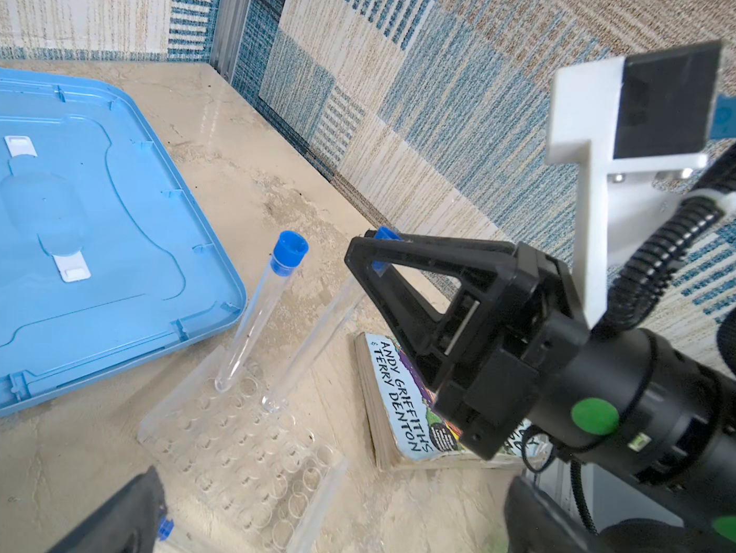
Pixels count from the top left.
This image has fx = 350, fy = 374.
> Scanning the picture left to right like English text, which would you reach first, the test tube at 292,245 or the pale blue plastic lid at 41,264?
The pale blue plastic lid.
> If the image is given a quarter turn counterclockwise, would the book at 414,437 end up below or above the test tube at 292,245?
Above.
> Counting everything to the gripper's right as seen by the camera, is the book at 414,437 one of the things counted?
Yes.
> If a depth image from this camera shows near things brighter, would the pale blue plastic lid at 41,264 appear darker than the test tube at 292,245?
Yes.
